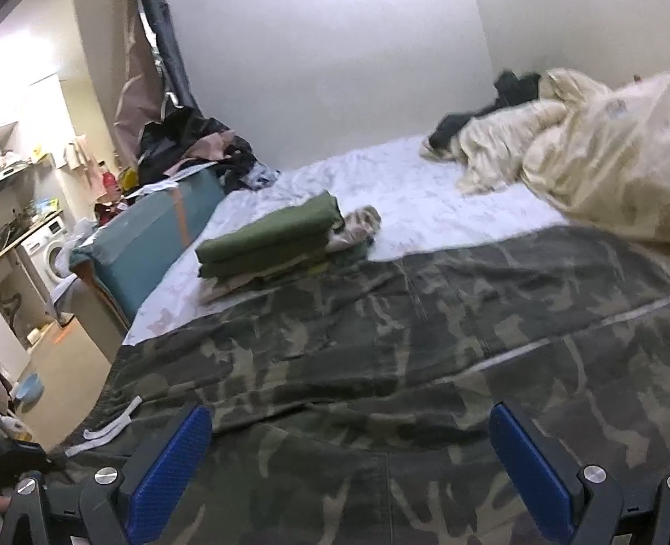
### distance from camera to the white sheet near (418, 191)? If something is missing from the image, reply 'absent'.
Roughly 34.2 in

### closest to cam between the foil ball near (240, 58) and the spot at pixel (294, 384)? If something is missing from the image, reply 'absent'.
absent

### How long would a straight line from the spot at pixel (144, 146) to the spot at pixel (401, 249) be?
Roughly 43.1 in

